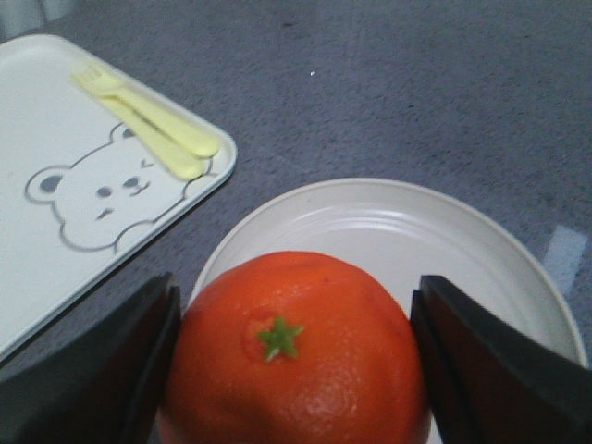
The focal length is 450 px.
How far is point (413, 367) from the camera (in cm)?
7.1
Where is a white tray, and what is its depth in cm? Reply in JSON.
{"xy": [65, 148], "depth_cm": 34.0}
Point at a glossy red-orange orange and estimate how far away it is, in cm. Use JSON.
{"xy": [339, 381], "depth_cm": 9.6}
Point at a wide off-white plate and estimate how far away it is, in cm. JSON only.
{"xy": [403, 231], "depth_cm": 29.1}
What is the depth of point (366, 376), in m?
0.094
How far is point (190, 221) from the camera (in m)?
0.304
